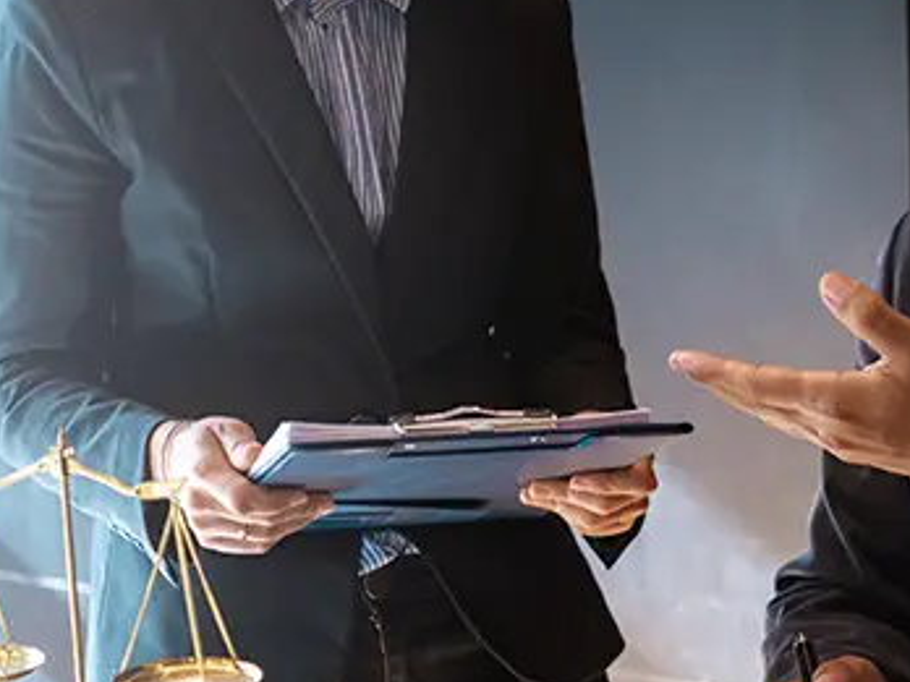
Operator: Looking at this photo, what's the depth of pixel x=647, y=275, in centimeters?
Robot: 320.8 cm
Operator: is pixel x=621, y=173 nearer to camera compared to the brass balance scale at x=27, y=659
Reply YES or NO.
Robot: NO
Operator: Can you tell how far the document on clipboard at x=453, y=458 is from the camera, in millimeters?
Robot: 2009 mm
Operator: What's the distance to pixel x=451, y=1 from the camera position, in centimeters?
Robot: 237.6 cm
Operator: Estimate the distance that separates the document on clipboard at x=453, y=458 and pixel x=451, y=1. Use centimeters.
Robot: 50.9 cm
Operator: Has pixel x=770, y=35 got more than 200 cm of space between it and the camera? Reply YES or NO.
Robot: YES
